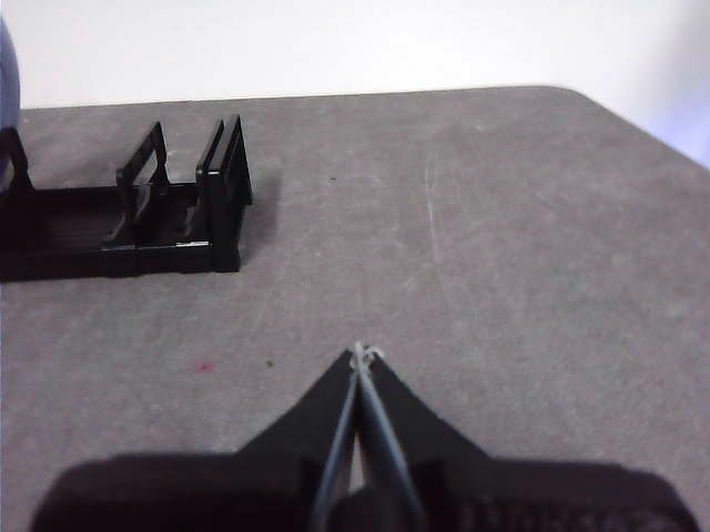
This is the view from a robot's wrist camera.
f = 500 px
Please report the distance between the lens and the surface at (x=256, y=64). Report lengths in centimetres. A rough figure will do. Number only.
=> 67
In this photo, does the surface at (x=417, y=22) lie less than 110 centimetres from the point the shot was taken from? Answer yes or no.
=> yes
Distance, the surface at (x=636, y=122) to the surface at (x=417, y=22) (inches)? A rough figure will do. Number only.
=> 15
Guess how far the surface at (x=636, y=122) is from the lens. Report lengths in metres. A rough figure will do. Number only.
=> 0.77
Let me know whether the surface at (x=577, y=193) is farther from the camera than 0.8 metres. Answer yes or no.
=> no
